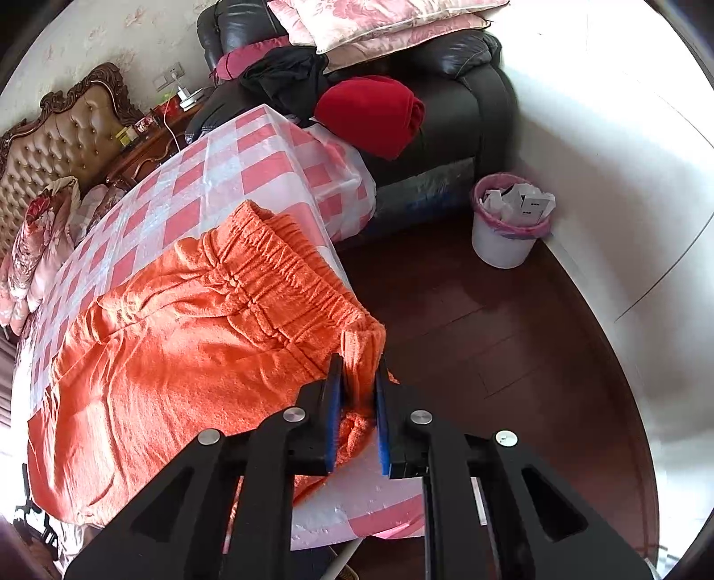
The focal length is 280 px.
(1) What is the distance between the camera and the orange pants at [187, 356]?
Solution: Estimated at 16.2 cm.
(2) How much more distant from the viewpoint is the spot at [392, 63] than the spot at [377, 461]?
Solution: by 44.7 cm
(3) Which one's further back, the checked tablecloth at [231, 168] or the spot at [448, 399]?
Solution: Farther: the spot at [448, 399]
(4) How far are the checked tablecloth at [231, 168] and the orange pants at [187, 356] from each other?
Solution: Approximately 23.5 cm.
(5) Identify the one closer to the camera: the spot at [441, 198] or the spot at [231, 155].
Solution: The spot at [231, 155] is closer to the camera.
